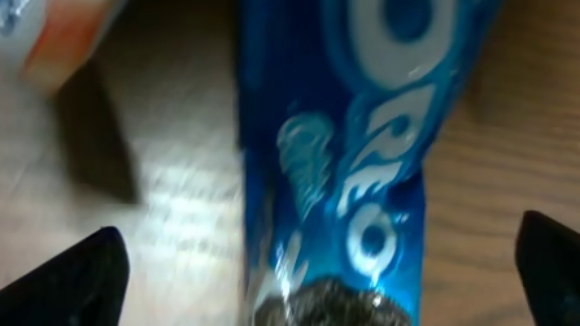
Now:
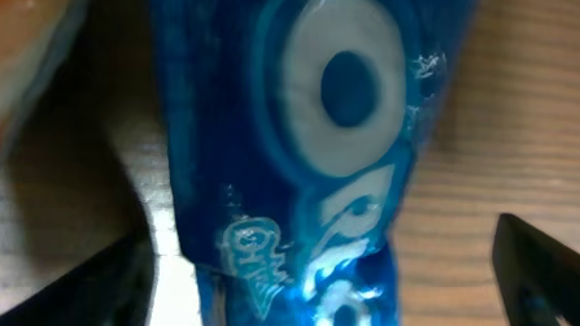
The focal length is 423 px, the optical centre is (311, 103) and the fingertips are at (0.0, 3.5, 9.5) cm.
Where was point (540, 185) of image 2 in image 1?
[568, 145]
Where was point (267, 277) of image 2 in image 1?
[312, 177]
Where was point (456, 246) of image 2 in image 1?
[479, 195]
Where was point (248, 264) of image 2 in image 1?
[296, 161]
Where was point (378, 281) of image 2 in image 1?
[406, 208]
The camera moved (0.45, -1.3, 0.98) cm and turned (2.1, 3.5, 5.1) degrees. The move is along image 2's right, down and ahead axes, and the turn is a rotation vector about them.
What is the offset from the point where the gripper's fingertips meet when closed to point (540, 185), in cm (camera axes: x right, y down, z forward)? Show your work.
Match in image 1: (568, 145)
Lens distortion: small
With the camera's turn undone = (568, 145) rotated by (-2.1, -3.5, -5.1) degrees = (538, 138)
Shift in y = 138 - 185 = -47 px
Pixels from centre = 138 - 103 = 35 px
Depth = (focal length * move down - pixels from centre * move ahead) / shift = (423 * (-1.3) - 35 * 0.98) / (-47) = (-549.9 - 34.3) / (-47) = -584.2 / (-47) = 12.4 cm
Right of the camera = (x - centre x) * depth / focal length = (540 - 311) * 12.4 / 423 = 6.7 cm
Down from the camera = (y - centre y) * depth / focal length = (185 - 103) * 12.4 / 423 = 2.4 cm
Offset = (right, down, depth) - fingertips = (6.7, 2.4, 12.4) - (0.0, 3.5, 9.5) = (6.7, -1.1, 2.9) cm
If I closed now, would that point be between the fingertips? no
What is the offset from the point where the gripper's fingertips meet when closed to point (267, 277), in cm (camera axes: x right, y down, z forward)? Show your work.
Match in image 1: (312, 177)
Lens distortion: small
With the camera's turn undone = (312, 177) rotated by (-2.1, -3.5, -5.1) degrees = (293, 194)
Shift in y = 194 - 277 = -83 px
Pixels from centre = 194 - 103 = 91 px
Depth = (focal length * move down - pixels from centre * move ahead) / shift = (423 * (-1.3) - 91 * 0.98) / (-83) = (-549.9 - 89.18) / (-83) = -639.08 / (-83) = 7.7 cm
Right of the camera = (x - centre x) * depth / focal length = (267 - 311) * 7.7 / 423 = -0.8 cm
Down from the camera = (y - centre y) * depth / focal length = (277 - 103) * 7.7 / 423 = 3.2 cm
Offset = (right, down, depth) - fingertips = (-0.8, 3.2, 7.7) - (0.0, 3.5, 9.5) = (-0.8, -0.3, -1.8) cm
If I closed now, would that point be between the fingertips? maybe
